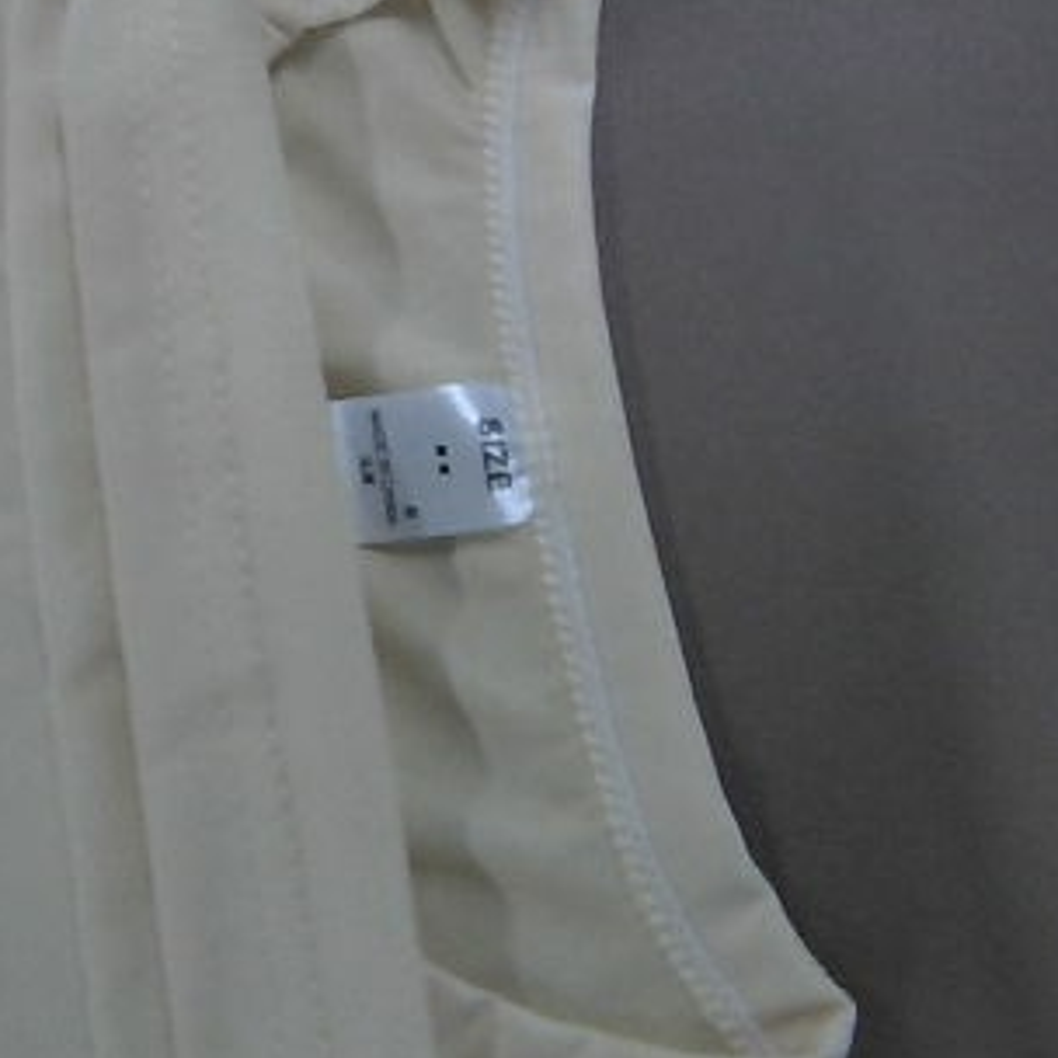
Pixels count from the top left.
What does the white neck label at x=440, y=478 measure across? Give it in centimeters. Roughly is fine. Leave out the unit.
2

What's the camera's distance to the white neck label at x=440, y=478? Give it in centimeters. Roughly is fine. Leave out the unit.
22

